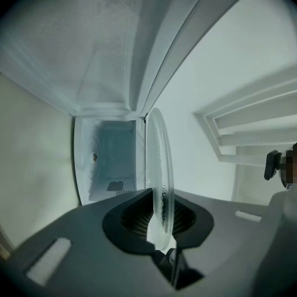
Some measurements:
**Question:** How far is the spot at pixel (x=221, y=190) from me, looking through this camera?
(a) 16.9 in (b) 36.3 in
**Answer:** (b) 36.3 in

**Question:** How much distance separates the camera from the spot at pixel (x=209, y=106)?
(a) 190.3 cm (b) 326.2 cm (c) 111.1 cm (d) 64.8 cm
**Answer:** (d) 64.8 cm

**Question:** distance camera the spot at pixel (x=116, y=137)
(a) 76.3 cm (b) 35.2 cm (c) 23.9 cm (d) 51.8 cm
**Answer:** (d) 51.8 cm

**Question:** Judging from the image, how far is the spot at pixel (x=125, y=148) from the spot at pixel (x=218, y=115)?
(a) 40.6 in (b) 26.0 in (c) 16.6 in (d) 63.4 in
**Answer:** (a) 40.6 in

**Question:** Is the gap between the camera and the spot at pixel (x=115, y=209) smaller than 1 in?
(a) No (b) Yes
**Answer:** (a) No

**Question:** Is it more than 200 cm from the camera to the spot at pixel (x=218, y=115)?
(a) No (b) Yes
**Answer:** (a) No

